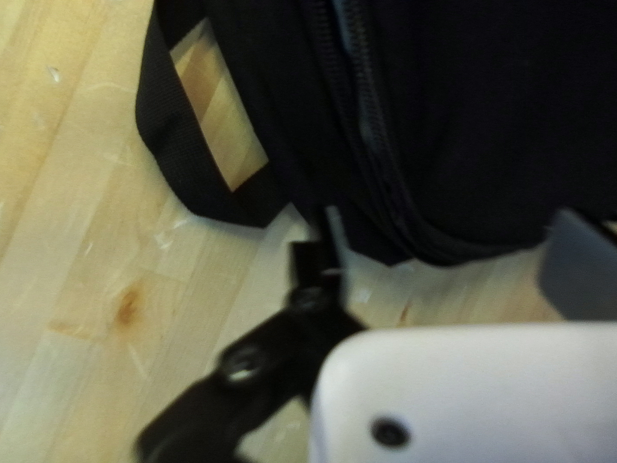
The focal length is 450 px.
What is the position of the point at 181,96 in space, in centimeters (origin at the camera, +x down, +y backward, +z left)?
(-5.9, -19.2, 5.6)

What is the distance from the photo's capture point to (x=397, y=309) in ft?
0.968

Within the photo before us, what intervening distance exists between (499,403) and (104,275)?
188 millimetres

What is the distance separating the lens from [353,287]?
276 mm

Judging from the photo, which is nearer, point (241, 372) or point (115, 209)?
point (241, 372)

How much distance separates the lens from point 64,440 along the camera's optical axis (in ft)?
0.713

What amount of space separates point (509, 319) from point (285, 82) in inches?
9.51

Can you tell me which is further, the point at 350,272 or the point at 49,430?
the point at 350,272

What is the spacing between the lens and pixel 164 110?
0.194m

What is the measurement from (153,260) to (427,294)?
178 millimetres

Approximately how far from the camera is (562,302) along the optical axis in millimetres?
152

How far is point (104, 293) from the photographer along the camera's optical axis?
0.693 ft

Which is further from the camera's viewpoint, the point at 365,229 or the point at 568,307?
the point at 365,229

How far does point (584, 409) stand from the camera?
70mm

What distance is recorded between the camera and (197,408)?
0.089m

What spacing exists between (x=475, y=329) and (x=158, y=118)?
0.532 ft

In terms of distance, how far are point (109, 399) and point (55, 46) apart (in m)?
0.171

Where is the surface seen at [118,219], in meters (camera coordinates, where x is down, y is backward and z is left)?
(-0.006, -0.207, 0.091)

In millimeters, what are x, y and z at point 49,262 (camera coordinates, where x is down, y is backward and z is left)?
(14, -197, 119)

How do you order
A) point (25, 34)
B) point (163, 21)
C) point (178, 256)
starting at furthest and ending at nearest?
point (178, 256), point (163, 21), point (25, 34)

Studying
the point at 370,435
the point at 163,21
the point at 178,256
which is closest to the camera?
the point at 370,435

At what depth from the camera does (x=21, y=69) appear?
177 millimetres

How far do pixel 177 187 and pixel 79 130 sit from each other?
5.0cm
